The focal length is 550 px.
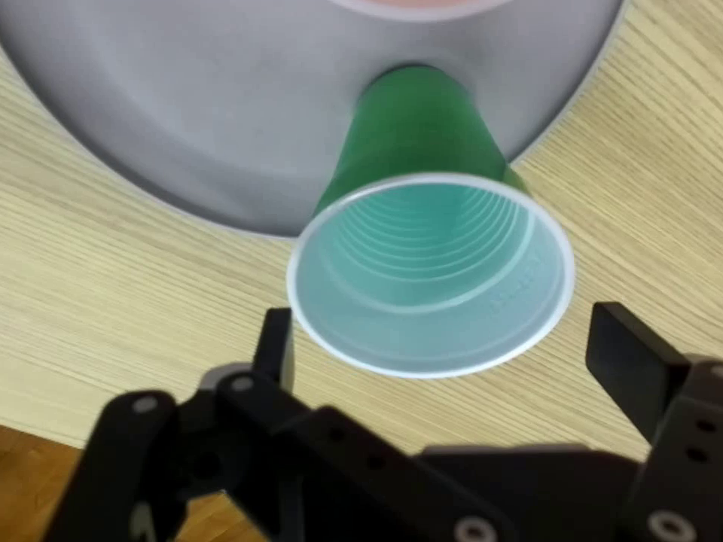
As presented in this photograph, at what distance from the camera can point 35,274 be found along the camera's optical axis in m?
0.334

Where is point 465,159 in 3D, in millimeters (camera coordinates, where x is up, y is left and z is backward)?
(33, -30, -161)

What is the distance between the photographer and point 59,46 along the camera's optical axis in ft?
0.776

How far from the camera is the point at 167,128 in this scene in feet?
0.873

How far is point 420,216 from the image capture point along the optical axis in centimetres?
23.7

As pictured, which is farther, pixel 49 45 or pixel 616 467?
pixel 49 45

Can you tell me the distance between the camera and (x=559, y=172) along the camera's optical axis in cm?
29.4

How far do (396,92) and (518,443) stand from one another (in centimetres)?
34.9

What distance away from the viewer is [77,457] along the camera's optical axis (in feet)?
5.936

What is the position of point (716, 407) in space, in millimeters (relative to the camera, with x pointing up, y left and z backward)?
(-24, -62, -99)

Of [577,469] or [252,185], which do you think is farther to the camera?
[252,185]

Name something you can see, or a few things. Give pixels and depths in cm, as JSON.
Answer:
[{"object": "green cup", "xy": [426, 226], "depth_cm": 23.3}]

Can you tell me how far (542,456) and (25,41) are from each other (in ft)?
0.849

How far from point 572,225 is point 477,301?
0.136m

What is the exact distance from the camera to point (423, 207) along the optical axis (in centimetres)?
24.0

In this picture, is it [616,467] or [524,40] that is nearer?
[616,467]

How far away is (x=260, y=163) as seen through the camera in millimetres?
281

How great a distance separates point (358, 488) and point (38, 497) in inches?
93.85
